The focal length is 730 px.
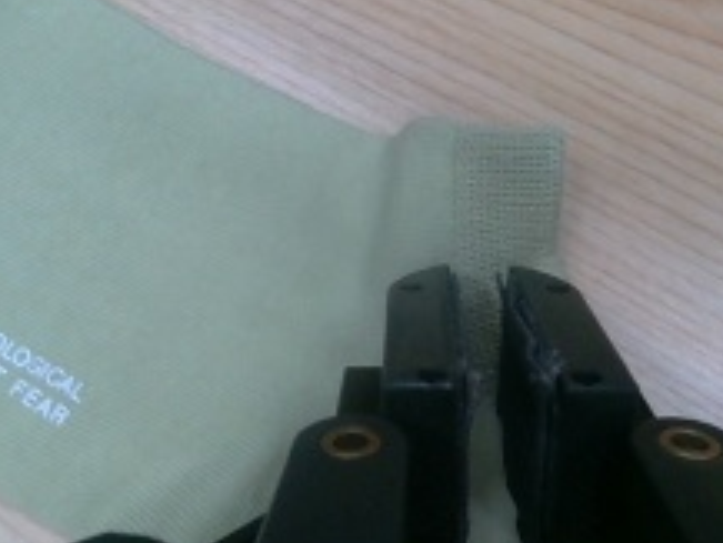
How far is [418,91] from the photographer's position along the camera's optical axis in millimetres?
130

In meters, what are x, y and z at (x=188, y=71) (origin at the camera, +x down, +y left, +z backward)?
(-0.030, 0.026, -0.112)

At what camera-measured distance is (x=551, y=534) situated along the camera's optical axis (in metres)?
0.074

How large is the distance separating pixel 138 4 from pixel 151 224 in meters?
0.056

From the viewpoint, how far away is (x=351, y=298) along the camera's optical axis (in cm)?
9.8

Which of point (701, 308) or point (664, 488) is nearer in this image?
point (664, 488)

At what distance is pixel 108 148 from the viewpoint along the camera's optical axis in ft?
0.343

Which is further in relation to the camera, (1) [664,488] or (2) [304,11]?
(2) [304,11]

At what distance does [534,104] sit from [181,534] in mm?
91

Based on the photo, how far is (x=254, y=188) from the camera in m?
0.103

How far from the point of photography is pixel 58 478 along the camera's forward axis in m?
0.091

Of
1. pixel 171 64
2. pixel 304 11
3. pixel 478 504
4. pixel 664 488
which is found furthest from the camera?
pixel 304 11

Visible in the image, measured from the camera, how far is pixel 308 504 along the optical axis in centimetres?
6.1

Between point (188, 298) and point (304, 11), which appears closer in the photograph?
point (188, 298)

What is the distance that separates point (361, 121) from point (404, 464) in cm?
7.4

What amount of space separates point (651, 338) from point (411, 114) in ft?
0.183

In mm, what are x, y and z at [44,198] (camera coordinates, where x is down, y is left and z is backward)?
(-10, 43, -102)

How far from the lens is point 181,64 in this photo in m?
0.113

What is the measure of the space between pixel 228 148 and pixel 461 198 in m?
0.034

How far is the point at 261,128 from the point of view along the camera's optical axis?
0.107 meters

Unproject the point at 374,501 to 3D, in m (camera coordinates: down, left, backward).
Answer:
(0.020, -0.001, -0.061)

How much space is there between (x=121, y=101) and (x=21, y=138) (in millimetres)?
15

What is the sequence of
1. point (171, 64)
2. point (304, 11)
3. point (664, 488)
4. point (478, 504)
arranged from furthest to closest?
point (304, 11) > point (171, 64) > point (478, 504) > point (664, 488)
